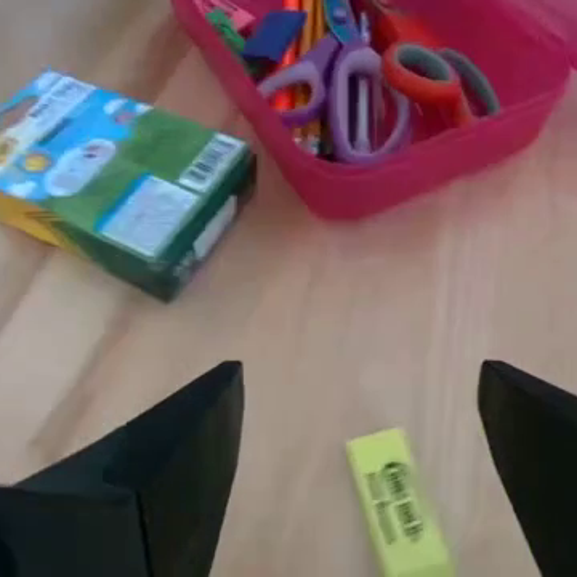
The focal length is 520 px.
Q1. If this photo were turned upside down, would the yellow eraser near 406,534 show up to the right or left of the small blue eraser near 278,31?
A1. left

Q2. If the arm is centered on the yellow eraser near 406,534 and needs to be centered on the small blue eraser near 278,31, does it move right or left in the camera view?
A2. left

Q3. Which of the small blue eraser near 278,31 or the yellow eraser near 406,534 could the wrist camera touch with a shorter straight move?
A3. the yellow eraser

Q4. If the image were rotated by four quarter turns, would the pink case near 529,39 sit on the left or right?
A4. right

